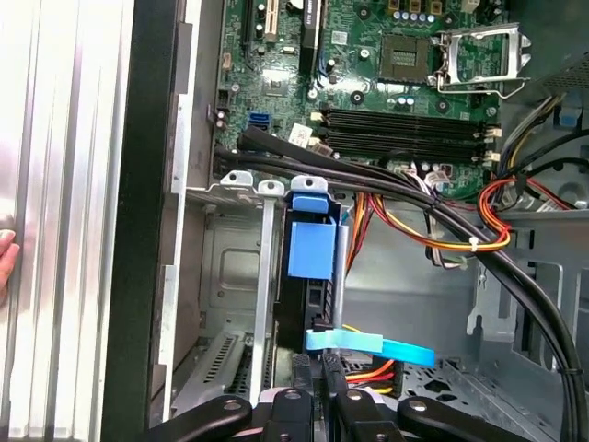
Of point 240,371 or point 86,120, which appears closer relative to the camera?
point 240,371

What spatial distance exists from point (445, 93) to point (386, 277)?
0.171 metres

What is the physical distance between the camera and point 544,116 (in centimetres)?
30.2

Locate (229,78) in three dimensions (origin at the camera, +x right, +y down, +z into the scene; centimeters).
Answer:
(-5.6, -12.6, 31.1)

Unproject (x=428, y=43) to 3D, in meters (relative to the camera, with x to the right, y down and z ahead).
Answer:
(0.117, -0.158, 0.314)

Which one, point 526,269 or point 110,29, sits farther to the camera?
point 110,29

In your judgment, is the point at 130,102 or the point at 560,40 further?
the point at 560,40

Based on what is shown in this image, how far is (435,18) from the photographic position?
31.5 cm

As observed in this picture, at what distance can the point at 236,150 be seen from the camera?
30.8 cm

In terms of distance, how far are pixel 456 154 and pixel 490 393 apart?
194 millimetres

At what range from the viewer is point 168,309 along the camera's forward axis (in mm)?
161

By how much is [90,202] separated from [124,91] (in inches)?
4.11

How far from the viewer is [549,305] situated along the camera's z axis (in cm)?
20.9

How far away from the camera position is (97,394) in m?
0.329

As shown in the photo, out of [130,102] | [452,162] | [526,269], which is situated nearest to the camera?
[130,102]

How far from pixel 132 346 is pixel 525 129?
0.332 m

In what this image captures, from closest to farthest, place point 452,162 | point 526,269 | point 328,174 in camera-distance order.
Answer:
point 328,174 → point 526,269 → point 452,162

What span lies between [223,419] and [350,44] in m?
0.309

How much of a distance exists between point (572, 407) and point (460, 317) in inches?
5.53

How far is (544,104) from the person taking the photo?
0.307 meters

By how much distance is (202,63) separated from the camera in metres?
0.260

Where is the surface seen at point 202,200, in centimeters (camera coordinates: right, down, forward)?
(-7.0, -1.9, 27.4)

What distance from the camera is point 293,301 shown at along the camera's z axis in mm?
176
